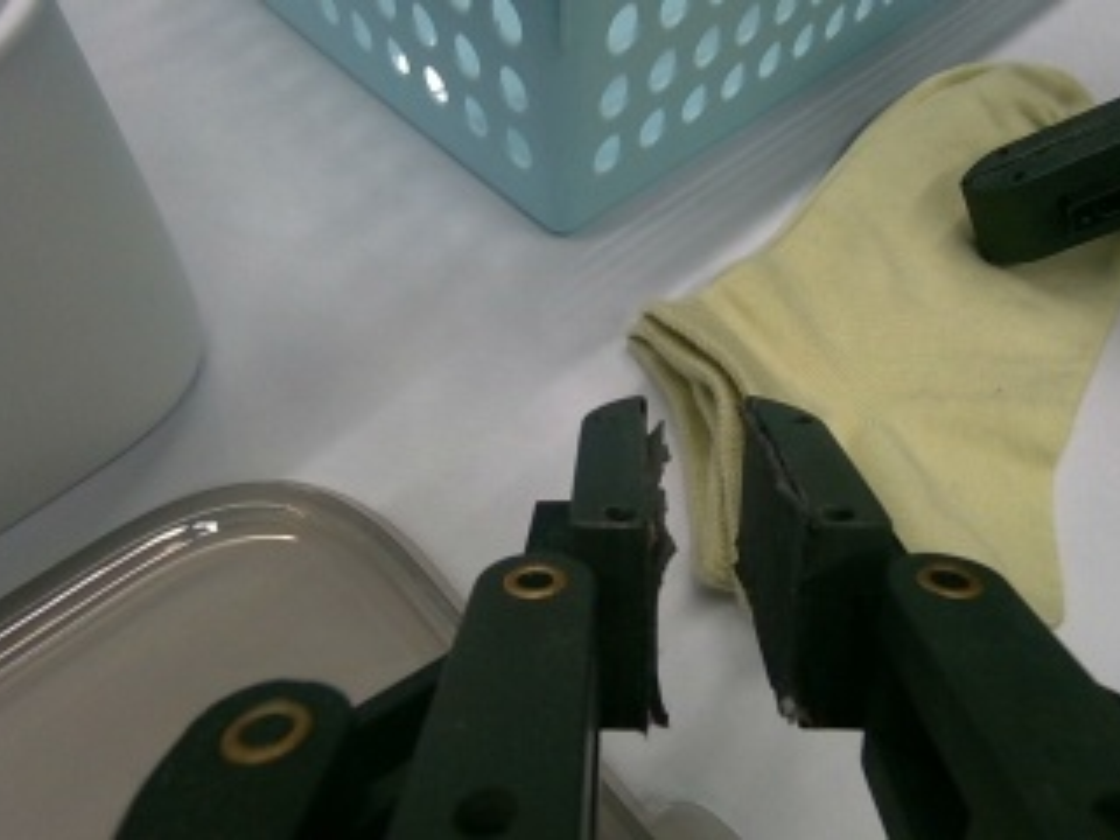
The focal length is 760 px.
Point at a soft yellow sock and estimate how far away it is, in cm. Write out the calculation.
Position in the image: (929, 344)
Edges: (663, 303), (1098, 350)
Span in the image = √((1098 - 663)² + (350 - 303)²) = 438 px
Physical span ≈ 10.4 cm
Depth = focal length · physical span / span in the image = 760 · 10.4 / 438 = 18.0 cm
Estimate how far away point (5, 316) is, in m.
0.11
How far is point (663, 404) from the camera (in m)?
0.17
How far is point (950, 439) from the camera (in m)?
0.16
